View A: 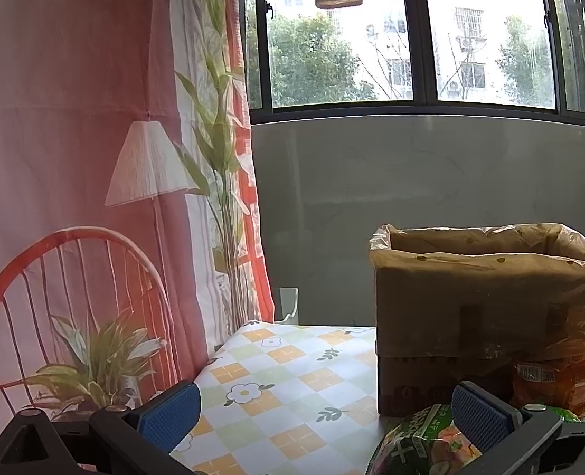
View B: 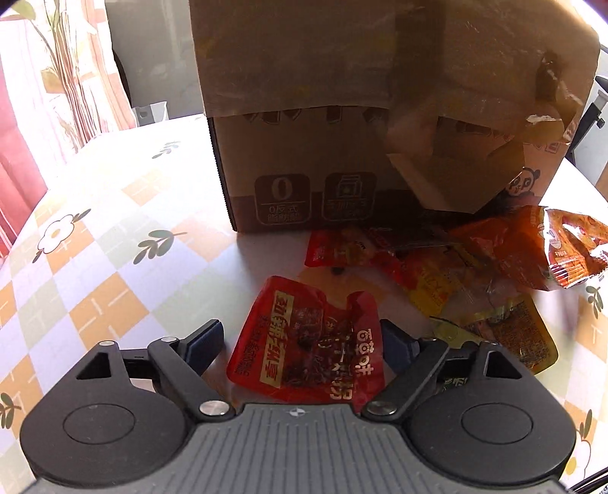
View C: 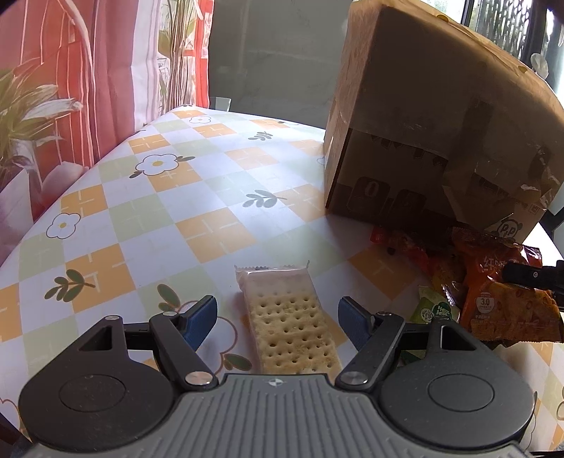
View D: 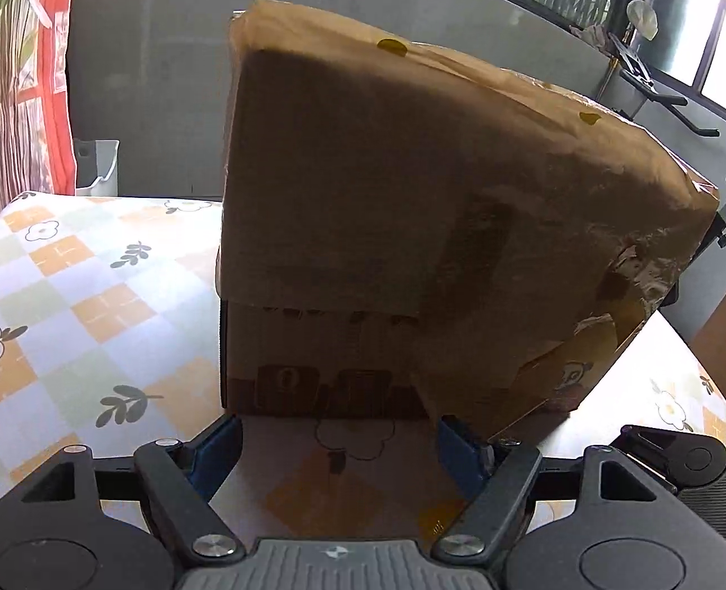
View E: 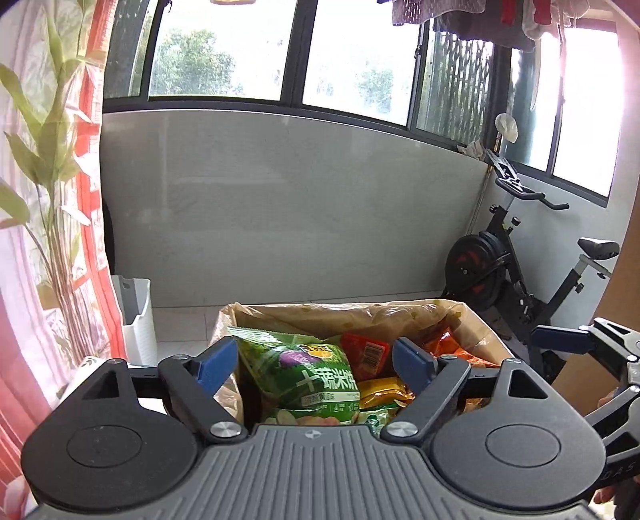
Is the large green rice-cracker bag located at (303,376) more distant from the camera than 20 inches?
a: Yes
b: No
b
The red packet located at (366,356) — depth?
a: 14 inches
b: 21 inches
a
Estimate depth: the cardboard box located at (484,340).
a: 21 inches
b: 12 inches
b
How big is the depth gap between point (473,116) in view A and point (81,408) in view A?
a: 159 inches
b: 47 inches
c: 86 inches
b
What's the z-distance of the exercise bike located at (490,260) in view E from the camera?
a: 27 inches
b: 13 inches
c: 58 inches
c
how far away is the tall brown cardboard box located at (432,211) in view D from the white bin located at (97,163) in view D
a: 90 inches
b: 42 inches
b
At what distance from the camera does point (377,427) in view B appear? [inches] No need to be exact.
2 inches
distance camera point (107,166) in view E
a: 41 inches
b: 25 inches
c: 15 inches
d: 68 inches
a
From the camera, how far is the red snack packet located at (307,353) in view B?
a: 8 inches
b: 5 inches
b
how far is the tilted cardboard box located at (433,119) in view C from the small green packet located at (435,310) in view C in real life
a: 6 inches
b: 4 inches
a
